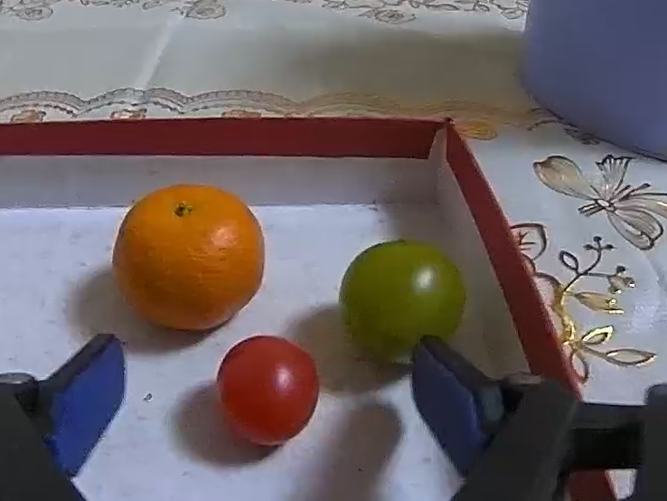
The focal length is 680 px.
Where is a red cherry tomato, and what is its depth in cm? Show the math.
Position in the image: (267, 390)
Edges: (252, 336), (285, 442)
Apparent size = √((285 − 252)² + (442 − 336)²) = 111 px
Actual size ≈ 2.7 cm
Depth = focal length × actual size / apparent size = 680 × 2.7 / 111 = 16.5 cm
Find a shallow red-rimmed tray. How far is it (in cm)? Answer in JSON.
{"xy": [477, 189], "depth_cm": 20.1}
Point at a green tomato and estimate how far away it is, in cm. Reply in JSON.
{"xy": [402, 299], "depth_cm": 16.7}
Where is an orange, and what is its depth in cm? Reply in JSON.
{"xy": [190, 257], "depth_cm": 17.6}
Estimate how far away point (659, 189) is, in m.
0.253
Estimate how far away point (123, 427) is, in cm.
16.4
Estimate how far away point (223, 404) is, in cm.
15.4
